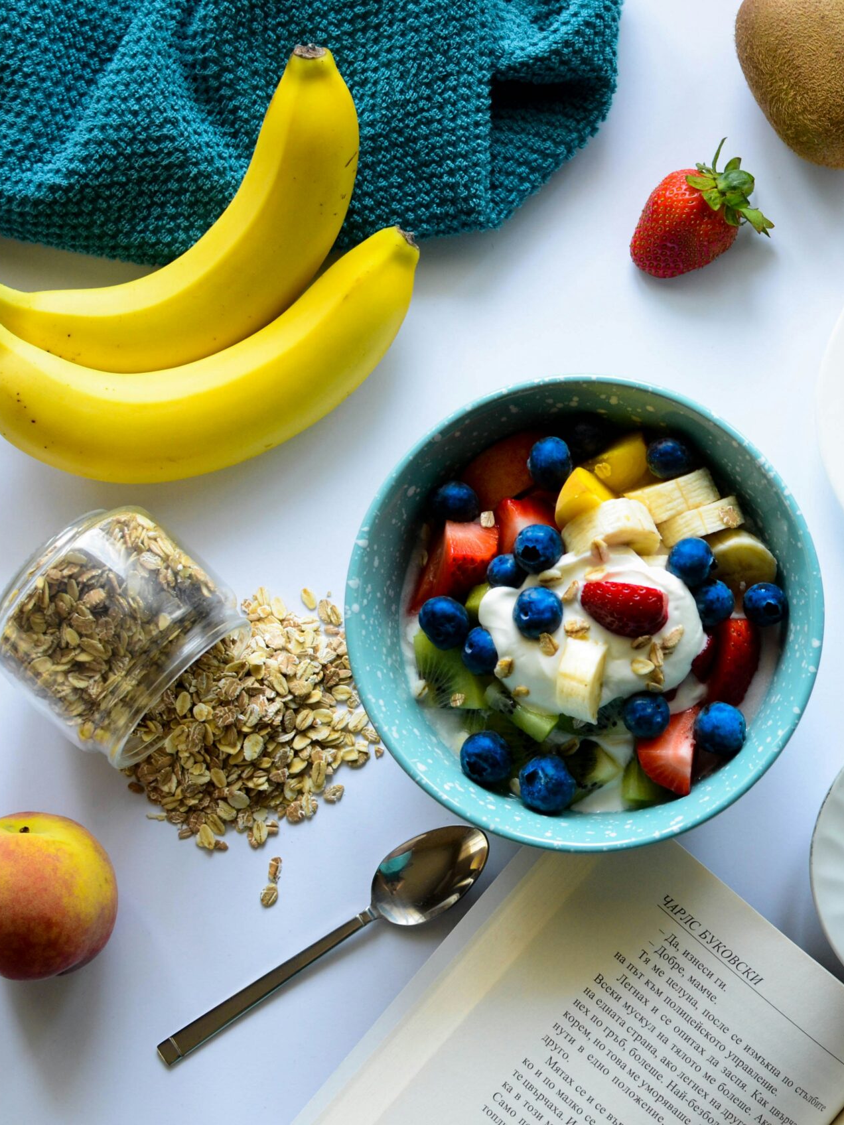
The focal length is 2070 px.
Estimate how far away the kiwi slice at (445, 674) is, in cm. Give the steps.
Opposite edges: (419, 631), (479, 708)
Actual size ~ 3.4 cm
Size in the image = sqrt((479 - 419)**2 + (708 - 631)**2) = 98 px
Distance from the camera = focal length * actual size / size in the image = 2070 * 3.4 / 98 = 71.8 cm
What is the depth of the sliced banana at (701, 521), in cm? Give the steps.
Opposite edges: (661, 534), (739, 508)
Actual size ~ 2.9 cm
Size in the image = sqrt((739 - 661)**2 + (534 - 508)**2) = 82 px
Distance from the camera = focal length * actual size / size in the image = 2070 * 2.9 / 82 = 73.2 cm
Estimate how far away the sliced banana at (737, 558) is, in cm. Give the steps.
Opposite edges: (716, 532), (741, 595)
Actual size ~ 2.4 cm
Size in the image = sqrt((741 - 716)**2 + (595 - 532)**2) = 68 px
Distance from the camera = focal length * actual size / size in the image = 2070 * 2.4 / 68 = 73.1 cm
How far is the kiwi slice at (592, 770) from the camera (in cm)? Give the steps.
Opposite edges: (573, 799), (623, 767)
Actual size ~ 2.1 cm
Size in the image = sqrt((623 - 573)**2 + (799 - 767)**2) = 59 px
Distance from the camera = focal length * actual size / size in the image = 2070 * 2.1 / 59 = 73.7 cm
